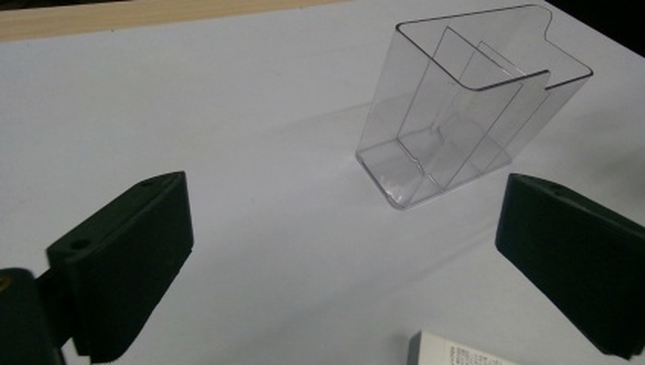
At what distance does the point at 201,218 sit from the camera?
20.5 centimetres

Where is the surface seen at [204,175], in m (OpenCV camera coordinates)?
(-0.080, -0.005, 0.224)

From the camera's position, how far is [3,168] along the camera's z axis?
206 millimetres

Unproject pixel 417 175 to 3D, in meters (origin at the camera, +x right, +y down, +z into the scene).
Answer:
(0.059, -0.004, 0.204)

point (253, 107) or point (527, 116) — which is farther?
point (253, 107)

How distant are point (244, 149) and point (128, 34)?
0.181 m

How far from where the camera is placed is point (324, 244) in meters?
0.206

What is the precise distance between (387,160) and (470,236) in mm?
78

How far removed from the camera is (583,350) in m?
0.190

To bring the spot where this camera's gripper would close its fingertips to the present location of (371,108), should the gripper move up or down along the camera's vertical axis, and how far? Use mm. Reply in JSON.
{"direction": "up", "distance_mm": 51}

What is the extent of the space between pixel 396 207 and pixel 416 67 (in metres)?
0.097

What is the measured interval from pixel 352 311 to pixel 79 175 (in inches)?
7.49

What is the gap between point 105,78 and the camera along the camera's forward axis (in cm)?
26.8

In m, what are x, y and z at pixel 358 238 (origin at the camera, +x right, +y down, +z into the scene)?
(0.023, 0.036, 0.213)

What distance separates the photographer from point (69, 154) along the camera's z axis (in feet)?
0.717

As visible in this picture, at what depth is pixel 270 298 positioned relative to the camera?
0.595ft

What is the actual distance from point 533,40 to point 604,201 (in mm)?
145

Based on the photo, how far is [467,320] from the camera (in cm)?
19.1

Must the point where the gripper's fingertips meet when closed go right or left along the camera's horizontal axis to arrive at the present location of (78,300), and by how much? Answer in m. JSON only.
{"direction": "left", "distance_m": 0.052}

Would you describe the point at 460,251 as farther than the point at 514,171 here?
No

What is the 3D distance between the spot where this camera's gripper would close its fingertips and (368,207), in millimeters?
120

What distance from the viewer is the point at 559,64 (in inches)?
8.74

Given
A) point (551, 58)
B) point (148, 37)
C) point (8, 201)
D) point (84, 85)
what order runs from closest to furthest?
point (8, 201)
point (551, 58)
point (84, 85)
point (148, 37)

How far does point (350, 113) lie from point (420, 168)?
0.106 meters

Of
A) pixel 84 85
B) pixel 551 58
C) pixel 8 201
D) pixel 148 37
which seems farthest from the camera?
pixel 148 37

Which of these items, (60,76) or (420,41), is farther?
(60,76)

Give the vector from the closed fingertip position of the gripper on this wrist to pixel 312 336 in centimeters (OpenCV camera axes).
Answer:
(-1.5, 7.9, 6.1)
